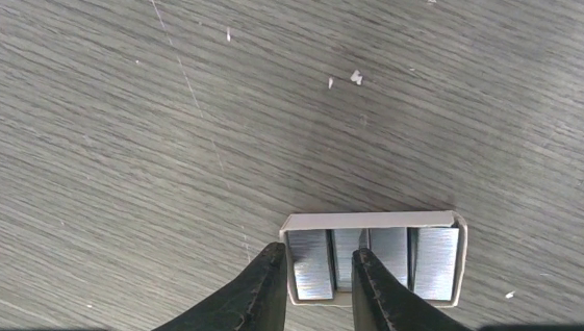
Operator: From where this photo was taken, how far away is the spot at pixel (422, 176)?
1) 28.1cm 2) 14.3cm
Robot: 2) 14.3cm
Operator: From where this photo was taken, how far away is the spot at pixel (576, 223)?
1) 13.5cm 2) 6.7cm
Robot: 1) 13.5cm
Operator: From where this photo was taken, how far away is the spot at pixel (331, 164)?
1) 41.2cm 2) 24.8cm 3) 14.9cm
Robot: 3) 14.9cm
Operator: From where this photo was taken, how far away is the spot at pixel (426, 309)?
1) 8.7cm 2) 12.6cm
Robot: 1) 8.7cm
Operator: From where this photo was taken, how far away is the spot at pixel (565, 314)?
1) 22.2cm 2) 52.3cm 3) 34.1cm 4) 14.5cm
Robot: 4) 14.5cm
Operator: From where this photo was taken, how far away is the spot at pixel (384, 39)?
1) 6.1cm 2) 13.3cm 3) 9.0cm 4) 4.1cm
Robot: 2) 13.3cm
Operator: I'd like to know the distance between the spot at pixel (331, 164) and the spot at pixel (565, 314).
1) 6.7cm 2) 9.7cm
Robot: 2) 9.7cm
